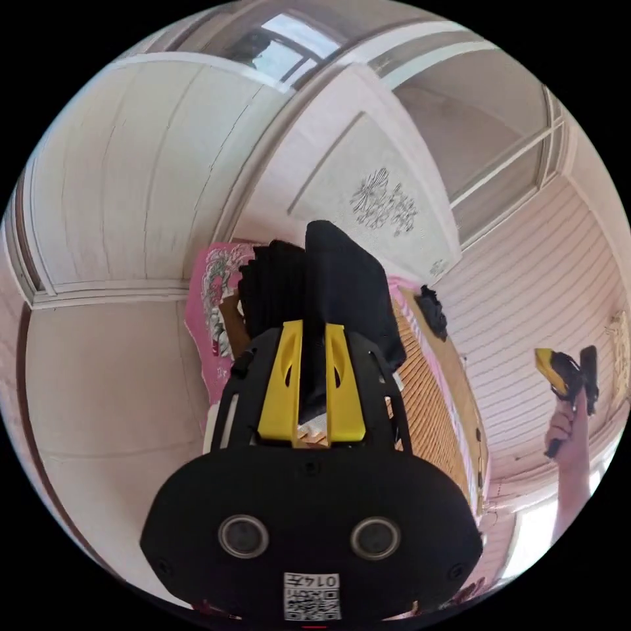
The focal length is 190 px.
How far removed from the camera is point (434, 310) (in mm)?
1354

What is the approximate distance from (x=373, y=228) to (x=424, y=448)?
2.819 feet

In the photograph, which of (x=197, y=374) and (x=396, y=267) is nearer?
(x=197, y=374)

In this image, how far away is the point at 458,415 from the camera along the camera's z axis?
90.0 centimetres

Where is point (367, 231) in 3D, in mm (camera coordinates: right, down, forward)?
(195, -357, 658)

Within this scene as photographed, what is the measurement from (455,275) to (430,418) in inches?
64.85

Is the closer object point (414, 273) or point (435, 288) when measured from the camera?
point (414, 273)

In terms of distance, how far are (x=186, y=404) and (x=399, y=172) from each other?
44.89 inches

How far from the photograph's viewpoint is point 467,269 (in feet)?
4.926

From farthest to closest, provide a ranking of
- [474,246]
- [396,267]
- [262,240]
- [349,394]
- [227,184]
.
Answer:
[474,246]
[396,267]
[262,240]
[227,184]
[349,394]

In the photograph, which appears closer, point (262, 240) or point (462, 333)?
point (262, 240)

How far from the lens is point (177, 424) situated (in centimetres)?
52.8

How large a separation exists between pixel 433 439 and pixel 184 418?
39.43 inches

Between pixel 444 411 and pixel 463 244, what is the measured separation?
5.393 ft

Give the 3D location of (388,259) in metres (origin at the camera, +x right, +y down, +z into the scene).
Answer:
(0.382, -0.338, 0.914)

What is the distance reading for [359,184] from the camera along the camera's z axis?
18.10 inches

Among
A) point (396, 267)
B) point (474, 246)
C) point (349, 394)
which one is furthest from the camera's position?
point (474, 246)

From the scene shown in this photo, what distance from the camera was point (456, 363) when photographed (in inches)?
55.04

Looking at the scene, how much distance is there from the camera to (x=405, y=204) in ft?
1.941

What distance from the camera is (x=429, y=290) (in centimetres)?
154.3

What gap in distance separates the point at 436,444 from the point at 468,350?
1492mm

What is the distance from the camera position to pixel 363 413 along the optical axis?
0.068m

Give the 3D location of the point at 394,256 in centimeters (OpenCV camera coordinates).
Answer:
(41.5, -35.6, 90.5)
